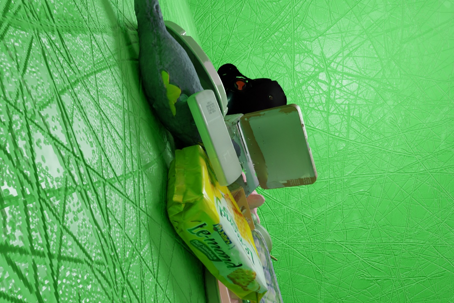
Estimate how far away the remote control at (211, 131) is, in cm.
60.2
